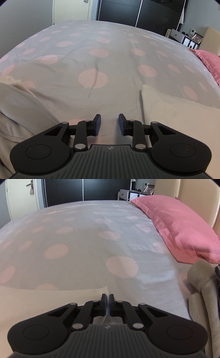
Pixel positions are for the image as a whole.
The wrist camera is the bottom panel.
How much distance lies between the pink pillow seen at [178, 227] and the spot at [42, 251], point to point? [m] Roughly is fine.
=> Around 0.48 m, point to point.
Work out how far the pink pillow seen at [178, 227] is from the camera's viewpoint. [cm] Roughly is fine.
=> Roughly 30 cm.
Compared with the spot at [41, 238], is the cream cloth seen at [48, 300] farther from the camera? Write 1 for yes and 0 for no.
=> 0
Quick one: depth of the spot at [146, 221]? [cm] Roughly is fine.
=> Close to 46 cm.
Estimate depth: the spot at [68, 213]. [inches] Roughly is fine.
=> The depth is 21 in.
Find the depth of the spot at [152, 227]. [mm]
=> Depth: 415 mm.
